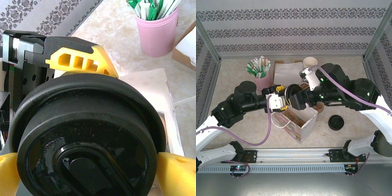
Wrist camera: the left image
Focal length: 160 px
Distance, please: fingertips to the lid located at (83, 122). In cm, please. The fingertips are 3.5 centimetres from the lid located at (83, 122).
